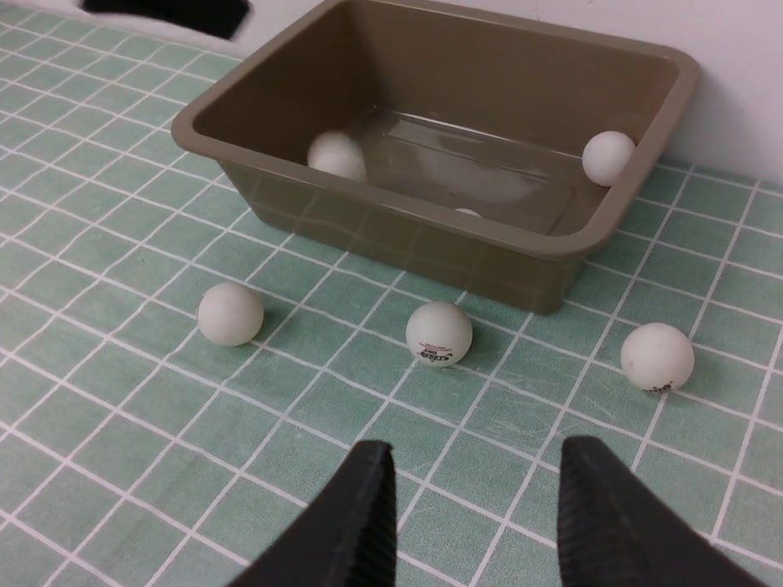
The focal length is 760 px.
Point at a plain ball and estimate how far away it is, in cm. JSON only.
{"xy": [655, 350], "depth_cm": 42.3}
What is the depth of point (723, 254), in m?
0.523
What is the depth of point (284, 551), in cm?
8.2
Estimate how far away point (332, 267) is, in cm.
53.6
